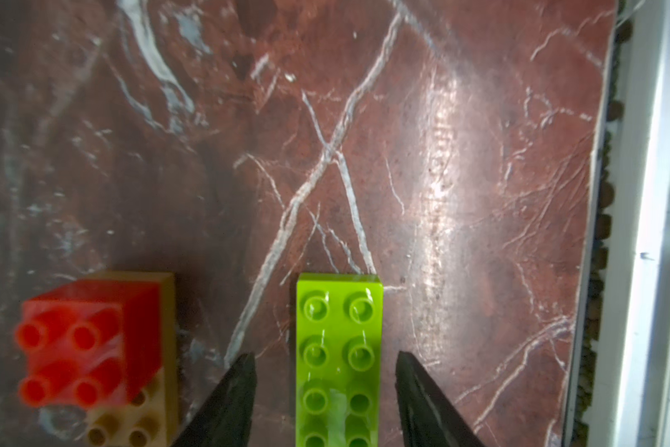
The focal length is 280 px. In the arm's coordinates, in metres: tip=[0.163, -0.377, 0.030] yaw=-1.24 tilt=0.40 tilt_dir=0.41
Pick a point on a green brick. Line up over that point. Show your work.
Green brick: at (338, 326)
Where the gripper would land: (324, 352)
Gap right in the image ≈ 0.005 m
Gap up in the image ≈ 0.008 m
Image right, in the arm's axes = (cos(yaw), sin(yaw)) = (cos(-1.24), sin(-1.24)) = (0.325, -0.946)
Image up, in the arm's axes = (-sin(yaw), cos(yaw)) = (0.946, 0.325)
Move = gap right × image right + gap up × image up = 0.005 × (0.325, -0.946) + 0.008 × (0.946, 0.325) = (0.009, -0.002) m
Goal = tip + move = (0.163, -0.377) + (0.009, -0.002) = (0.172, -0.379) m
Distance to move = √(0.009² + (-0.002)²) = 0.009 m
Lined up before moving (within 0.02 m)? 0.009 < 0.02, so yes
